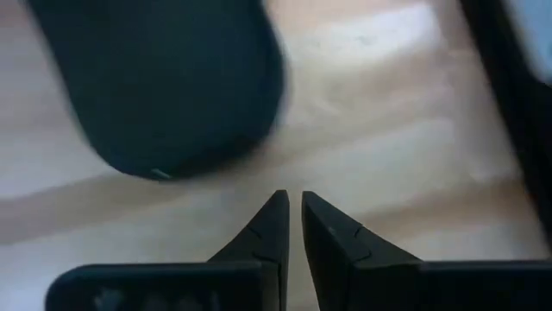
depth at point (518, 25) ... 117 mm
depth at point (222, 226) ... 123 mm
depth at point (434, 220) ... 125 mm
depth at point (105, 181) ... 124 mm
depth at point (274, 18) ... 134 mm
